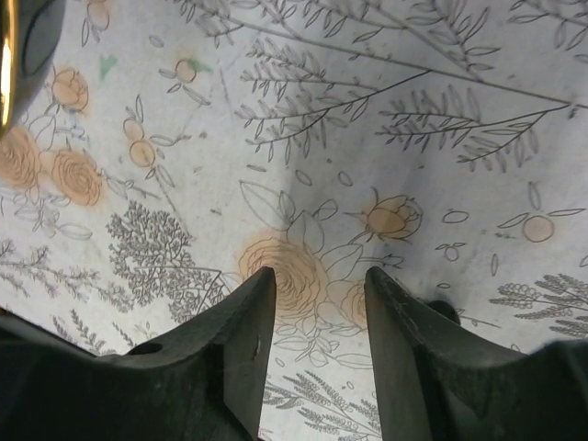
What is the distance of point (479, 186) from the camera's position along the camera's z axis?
12.3 cm

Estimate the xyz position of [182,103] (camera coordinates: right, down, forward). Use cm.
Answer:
(-4.1, -4.4, 15.2)

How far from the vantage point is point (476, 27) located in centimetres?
10.7

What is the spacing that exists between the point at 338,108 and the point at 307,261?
0.201 feet

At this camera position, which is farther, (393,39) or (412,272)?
(412,272)

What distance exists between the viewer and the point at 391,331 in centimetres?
8.8

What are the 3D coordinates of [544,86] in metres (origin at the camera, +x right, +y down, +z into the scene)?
(0.070, -0.038, 0.106)

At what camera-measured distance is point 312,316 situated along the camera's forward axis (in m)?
0.17

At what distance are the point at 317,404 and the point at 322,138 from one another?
0.13 metres

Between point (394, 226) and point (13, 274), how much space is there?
0.737ft

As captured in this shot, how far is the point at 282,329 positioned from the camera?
0.590ft

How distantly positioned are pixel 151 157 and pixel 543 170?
0.14 metres

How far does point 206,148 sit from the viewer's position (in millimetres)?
156

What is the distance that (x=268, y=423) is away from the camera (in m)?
0.21

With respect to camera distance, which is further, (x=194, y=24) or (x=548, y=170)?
(x=194, y=24)

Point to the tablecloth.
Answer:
(443, 139)

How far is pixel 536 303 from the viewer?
0.13m

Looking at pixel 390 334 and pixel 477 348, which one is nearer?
pixel 477 348
